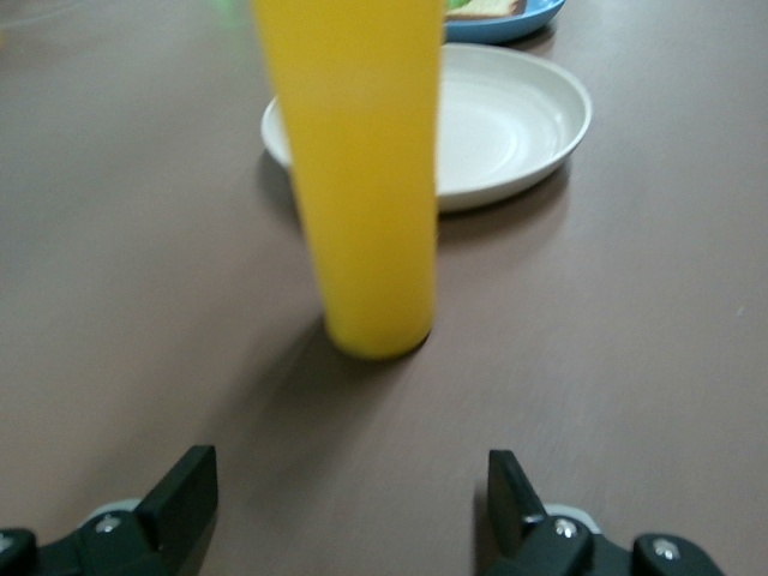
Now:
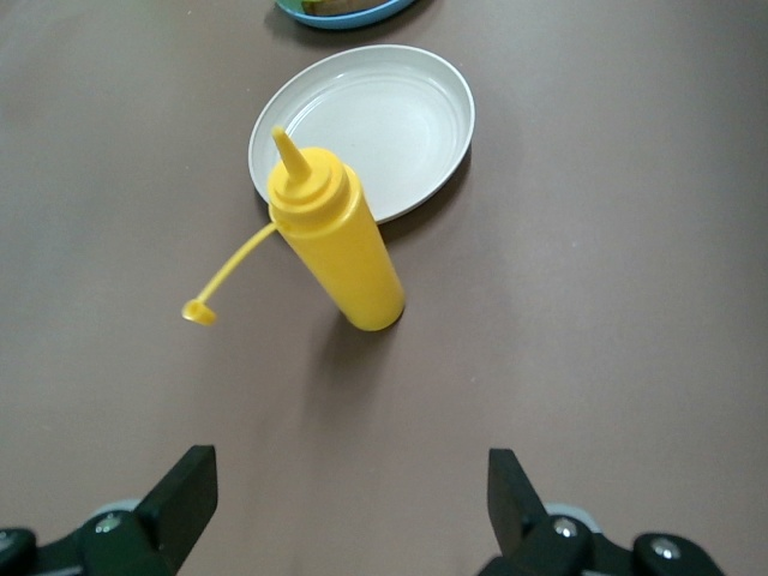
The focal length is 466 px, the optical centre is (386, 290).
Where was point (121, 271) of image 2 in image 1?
[43, 204]
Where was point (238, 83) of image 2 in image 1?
hidden
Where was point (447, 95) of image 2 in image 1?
[546, 107]
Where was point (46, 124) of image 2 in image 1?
[65, 68]
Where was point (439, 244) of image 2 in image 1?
[509, 261]
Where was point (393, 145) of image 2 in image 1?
[463, 143]
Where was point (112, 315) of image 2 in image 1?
out of view
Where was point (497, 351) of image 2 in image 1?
[597, 443]
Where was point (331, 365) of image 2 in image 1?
[280, 393]
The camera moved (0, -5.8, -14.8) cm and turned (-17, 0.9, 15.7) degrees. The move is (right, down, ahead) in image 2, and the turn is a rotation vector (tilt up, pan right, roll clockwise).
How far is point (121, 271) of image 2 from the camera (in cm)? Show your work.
In image 1: (43, 204)
Lens distortion: small
Without the rotation = (43, 204) rotated by (17, -0.9, -15.7) degrees = (-25, 159)
Parallax in x = -25 - 121 = -146 px
Pixels from centre = -25 - 386 = -411 px
Depth = (focal length · move right - pixels from centre · move ahead) / parallax = (466 · 0 - (-411) · (-14.8)) / (-146) = (0 - 6082.8) / (-146) = -6082.8 / (-146) = 41.7 cm
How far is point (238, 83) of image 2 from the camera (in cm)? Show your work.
In image 1: hidden, so can't triangulate
Depth by eye ≈ 49.1 cm
